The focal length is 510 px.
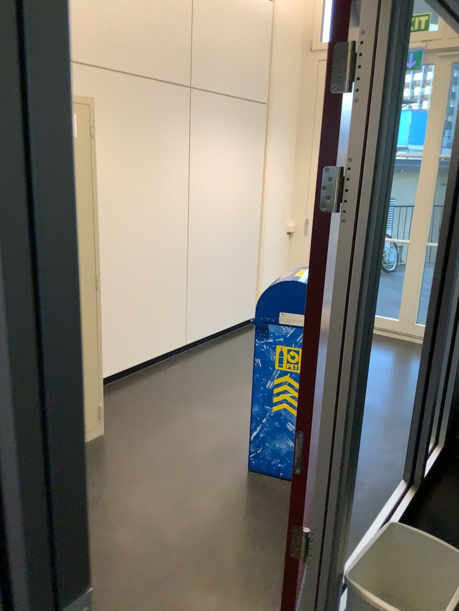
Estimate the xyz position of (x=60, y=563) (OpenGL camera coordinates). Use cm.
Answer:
(-21, -33, -63)

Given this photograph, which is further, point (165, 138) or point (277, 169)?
point (277, 169)

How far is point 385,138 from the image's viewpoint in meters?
1.23

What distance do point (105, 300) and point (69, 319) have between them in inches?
108

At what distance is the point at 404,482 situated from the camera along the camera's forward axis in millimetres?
2328

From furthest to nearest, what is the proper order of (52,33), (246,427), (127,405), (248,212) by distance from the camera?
(248,212), (127,405), (246,427), (52,33)

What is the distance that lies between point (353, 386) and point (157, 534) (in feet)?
4.30

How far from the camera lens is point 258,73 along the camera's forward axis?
4.51 metres

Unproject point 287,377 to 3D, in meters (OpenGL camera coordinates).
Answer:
(0.29, -0.39, -2.52)

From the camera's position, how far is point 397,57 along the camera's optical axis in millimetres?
1186

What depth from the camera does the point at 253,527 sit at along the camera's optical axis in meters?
2.31

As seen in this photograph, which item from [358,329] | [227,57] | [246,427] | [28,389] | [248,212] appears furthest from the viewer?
[248,212]

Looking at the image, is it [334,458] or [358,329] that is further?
[334,458]

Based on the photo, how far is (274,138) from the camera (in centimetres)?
487

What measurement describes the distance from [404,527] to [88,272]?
186cm

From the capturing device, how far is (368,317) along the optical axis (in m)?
1.41

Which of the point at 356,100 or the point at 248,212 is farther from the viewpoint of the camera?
the point at 248,212

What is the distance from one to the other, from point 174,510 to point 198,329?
7.53 feet

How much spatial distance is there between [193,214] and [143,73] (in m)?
1.15

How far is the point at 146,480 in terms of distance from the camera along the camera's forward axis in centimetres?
261

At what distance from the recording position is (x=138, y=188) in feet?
11.7

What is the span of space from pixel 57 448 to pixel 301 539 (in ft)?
4.21

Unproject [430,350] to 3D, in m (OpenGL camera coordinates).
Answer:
(0.94, -0.24, -2.37)
